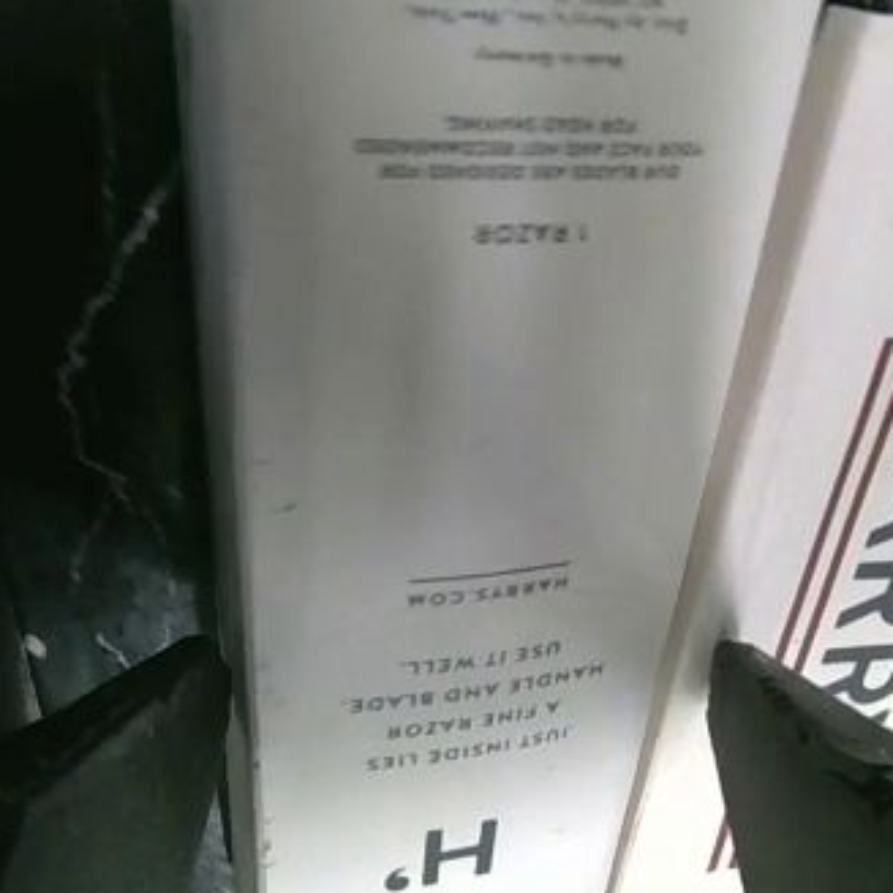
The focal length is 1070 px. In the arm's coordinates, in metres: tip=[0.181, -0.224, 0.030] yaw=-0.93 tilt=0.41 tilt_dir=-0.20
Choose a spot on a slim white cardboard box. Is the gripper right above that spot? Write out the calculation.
Slim white cardboard box: at (491, 96)
Going straight down, the gripper lands at: (461, 667)
Offset right in the picture: about -0.001 m
Offset up in the picture: about 0.078 m
Picture right, in the arm's axes = (cos(yaw), sin(yaw)) = (cos(-0.93), sin(-0.93)) = (0.598, -0.802)
Picture up, in the arm's axes = (-sin(yaw), cos(yaw)) = (0.802, 0.598)
Move = offset right * picture right + offset up * picture up = -0.001 * (0.598, -0.802) + 0.078 * (0.802, 0.598) = (0.062, 0.047) m
Target = tip + move = (0.181, -0.224) + (0.062, 0.047) = (0.243, -0.177) m
Distance to move = sqrt(0.062^2 + 0.047^2) = 0.078 m
Lined up (within 0.02 m)? 0.078 >= 0.02, so no
